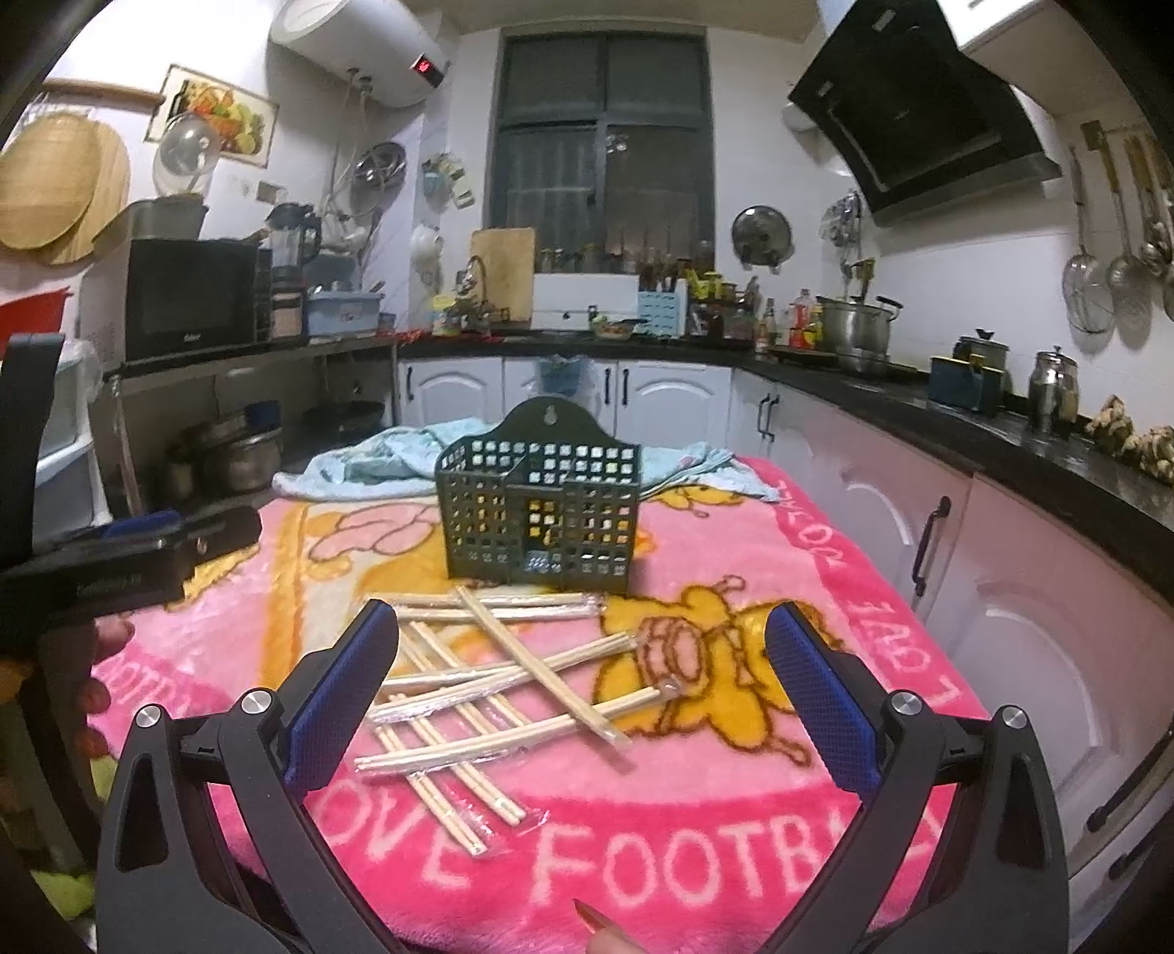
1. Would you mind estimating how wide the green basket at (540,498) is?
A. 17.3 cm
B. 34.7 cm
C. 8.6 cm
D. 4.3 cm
A.
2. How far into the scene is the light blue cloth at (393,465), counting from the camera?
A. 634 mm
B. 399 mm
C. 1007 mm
A.
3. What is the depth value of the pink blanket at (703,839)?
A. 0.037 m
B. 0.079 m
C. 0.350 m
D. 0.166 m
D.
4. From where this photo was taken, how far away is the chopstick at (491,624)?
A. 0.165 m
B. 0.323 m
B.
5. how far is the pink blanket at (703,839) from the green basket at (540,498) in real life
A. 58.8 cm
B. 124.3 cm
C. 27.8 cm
C.
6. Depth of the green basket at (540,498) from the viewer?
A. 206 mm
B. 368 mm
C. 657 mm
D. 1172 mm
B.
